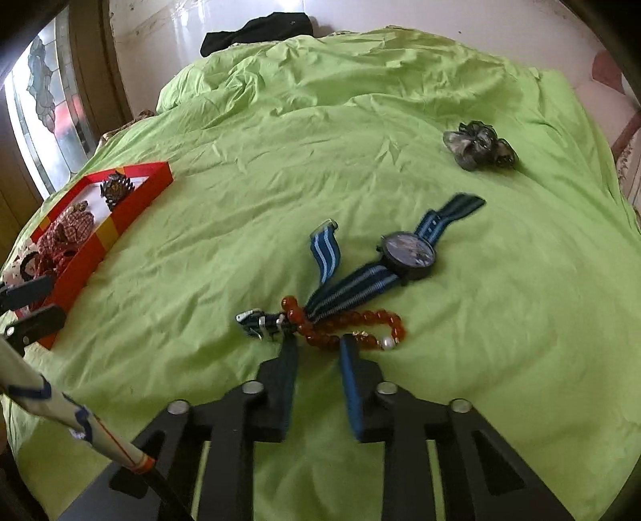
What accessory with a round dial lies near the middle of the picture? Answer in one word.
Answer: Watch
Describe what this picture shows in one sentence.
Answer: A black gripper reaches over a rumpled green sheet holding a striped-strap watch, a reddish-brown beaded bracelet, a dark scrunchie and a red-edged box of hair accessories.
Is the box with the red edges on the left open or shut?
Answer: The box is open, with its contents visible.
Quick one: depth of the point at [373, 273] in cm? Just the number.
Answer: 14.3
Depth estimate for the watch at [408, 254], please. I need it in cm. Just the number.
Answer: 15.2
